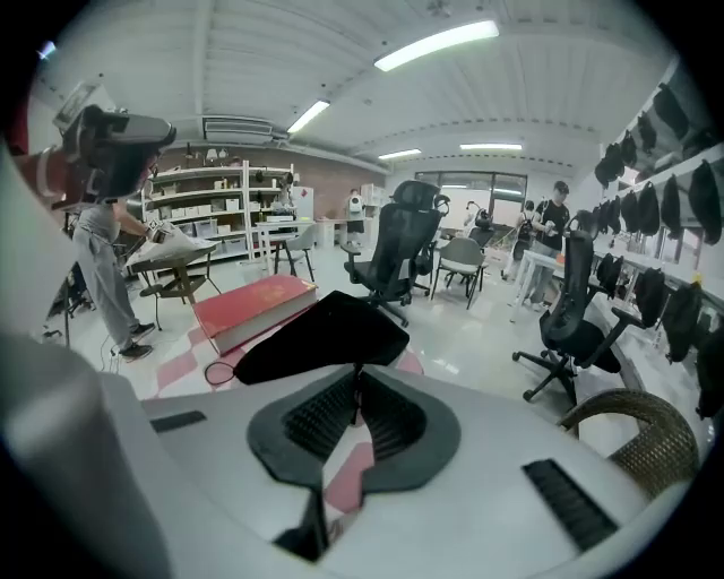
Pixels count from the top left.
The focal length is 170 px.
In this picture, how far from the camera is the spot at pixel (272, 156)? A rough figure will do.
11 ft

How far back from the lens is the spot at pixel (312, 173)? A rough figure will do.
13 ft

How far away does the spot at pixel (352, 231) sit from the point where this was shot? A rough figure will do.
15 ft

